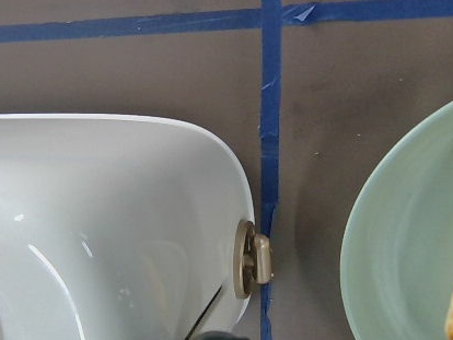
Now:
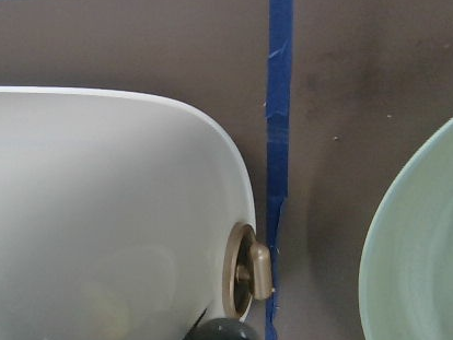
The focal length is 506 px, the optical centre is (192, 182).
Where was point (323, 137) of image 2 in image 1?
[306, 152]
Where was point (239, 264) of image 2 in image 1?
[245, 253]
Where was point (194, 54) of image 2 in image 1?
[200, 86]
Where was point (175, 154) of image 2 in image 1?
[194, 163]
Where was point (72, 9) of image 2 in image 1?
[97, 49]
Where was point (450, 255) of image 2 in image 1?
[411, 246]
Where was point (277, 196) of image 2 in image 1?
[269, 202]
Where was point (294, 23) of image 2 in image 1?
[282, 62]
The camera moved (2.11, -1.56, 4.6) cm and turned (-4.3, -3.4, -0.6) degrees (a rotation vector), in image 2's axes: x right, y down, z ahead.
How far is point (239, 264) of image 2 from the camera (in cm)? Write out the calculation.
Match in image 1: (245, 253)
Lens distortion: small
With the camera's turn undone = (245, 253) rotated by (4.3, 3.4, 0.6) degrees = (275, 216)
Disparity in y = 216 - 264 = -48 px
Pixels from centre = 216 - 182 = 34 px
Depth = (focal length · move down - pixels from centre · move ahead) / disparity = (506 · (-1.56) - 34 · 4.6) / (-48) = (-789.36 - 156.4) / (-48) = -945.76 / (-48) = 19.7 cm
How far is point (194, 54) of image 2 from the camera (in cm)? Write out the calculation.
Match in image 1: (200, 86)
Lens distortion: small
With the camera's turn undone = (200, 86) rotated by (4.3, 3.4, 0.6) degrees = (232, 46)
Disparity in x = 232 - 194 = 38 px
Pixels from centre = 232 - 192 = 40 px
Depth = (focal length · move right - pixels from centre · move ahead) / disparity = (506 · 2.11 - 40 · 4.6) / 38 = (1067.66 - 184) / 38 = 883.66 / 38 = 23.3 cm
